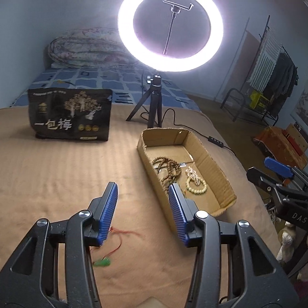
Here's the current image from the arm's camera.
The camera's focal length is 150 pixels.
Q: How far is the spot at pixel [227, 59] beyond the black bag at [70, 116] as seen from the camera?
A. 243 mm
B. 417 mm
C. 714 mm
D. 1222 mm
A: D. 1222 mm
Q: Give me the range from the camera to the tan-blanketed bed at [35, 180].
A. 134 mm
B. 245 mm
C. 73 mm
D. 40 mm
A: B. 245 mm
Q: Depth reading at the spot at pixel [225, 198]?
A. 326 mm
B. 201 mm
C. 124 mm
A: A. 326 mm
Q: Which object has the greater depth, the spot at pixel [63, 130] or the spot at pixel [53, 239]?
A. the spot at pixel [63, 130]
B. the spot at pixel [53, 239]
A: A. the spot at pixel [63, 130]
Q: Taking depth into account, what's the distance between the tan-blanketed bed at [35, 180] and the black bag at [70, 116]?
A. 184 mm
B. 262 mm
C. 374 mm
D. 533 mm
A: A. 184 mm
